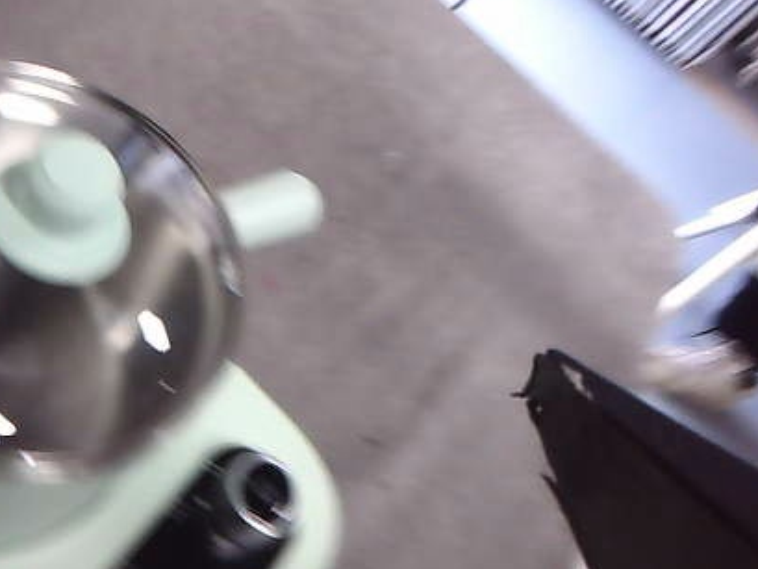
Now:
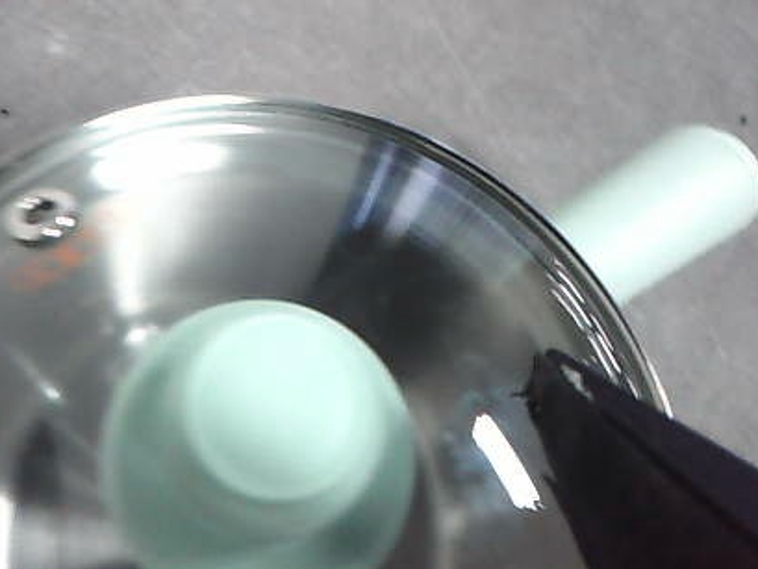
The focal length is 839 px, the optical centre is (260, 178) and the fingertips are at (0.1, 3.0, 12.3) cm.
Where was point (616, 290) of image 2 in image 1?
[239, 241]
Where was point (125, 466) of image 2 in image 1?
out of view
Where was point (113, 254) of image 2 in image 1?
out of view
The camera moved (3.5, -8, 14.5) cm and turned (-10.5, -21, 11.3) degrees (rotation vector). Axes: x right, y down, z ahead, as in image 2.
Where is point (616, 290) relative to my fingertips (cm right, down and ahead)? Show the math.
Same point in image 1: (239, 241)
Lens distortion: small
With the camera's turn undone = (239, 241) rotated by (10.5, 21, -11.3) degrees = (555, 56)
Parallax in y = 56 - 290 = -234 px
Pixels from centre = 56 - 178 = -122 px
Depth = (focal length * move down - pixels from centre * move ahead) / parallax = (839 * (-8) - (-122) * 14.5) / (-234) = (-6712 - (-1769)) / (-234) = -4943 / (-234) = 21.1 cm
Right of the camera = (x - centre x) * depth / focal length = (616 - 260) * 21.1 / 839 = 9.0 cm
Down from the camera = (y - centre y) * depth / focal length = (290 - 178) * 21.1 / 839 = 2.8 cm
Offset = (right, down, depth) - fingertips = (9.0, 2.8, 21.1) - (0.1, 3.0, 12.3) = (8.9, -0.2, 8.8) cm
Between the fingers? no
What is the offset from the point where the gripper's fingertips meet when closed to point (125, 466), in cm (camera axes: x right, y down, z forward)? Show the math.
Same point in image 1: out of view, so can't triangulate
Depth by eye ~ 12.9 cm
Right of the camera = (x - centre x) * depth / focal length = (125 - 260) * 12.9 / 839 = -2.1 cm
Down from the camera = (y - centre y) * depth / focal length = (466 - 178) * 12.9 / 839 = 4.4 cm
Offset = (right, down, depth) - fingertips = (-2.1, 4.4, 12.9) - (0.1, 3.0, 12.3) = (-2.2, 1.4, 0.6) cm
Between the fingers? maybe
